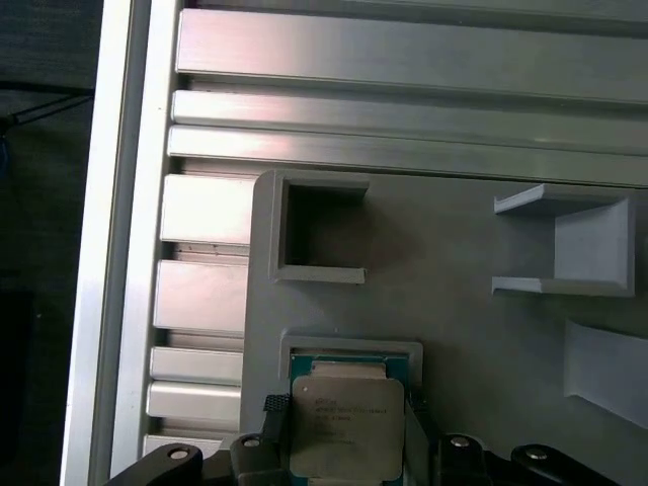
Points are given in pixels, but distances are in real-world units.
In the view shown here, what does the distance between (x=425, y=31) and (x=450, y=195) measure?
80 millimetres

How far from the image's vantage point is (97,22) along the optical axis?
3.588 feet

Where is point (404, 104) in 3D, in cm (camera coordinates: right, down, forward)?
(3.9, -6.7, 18.8)

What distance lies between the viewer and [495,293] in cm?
17.7

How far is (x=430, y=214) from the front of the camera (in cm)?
17.9

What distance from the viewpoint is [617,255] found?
0.141 m

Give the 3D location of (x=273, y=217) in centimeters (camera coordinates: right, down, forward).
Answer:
(-1.7, -1.0, 13.8)

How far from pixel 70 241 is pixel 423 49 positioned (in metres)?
1.114

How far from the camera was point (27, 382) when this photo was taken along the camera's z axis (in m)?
1.019

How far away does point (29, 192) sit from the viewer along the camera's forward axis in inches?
41.46

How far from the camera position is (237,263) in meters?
0.187

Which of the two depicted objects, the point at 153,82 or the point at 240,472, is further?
the point at 153,82

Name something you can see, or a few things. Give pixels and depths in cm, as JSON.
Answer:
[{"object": "empty square pocket", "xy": [319, 228], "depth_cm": 17.7}, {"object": "cpu", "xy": [344, 430], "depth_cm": 14.7}]

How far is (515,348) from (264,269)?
0.380 ft

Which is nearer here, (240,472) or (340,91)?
(240,472)

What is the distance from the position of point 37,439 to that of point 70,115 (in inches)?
33.31

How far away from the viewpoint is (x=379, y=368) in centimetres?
15.5
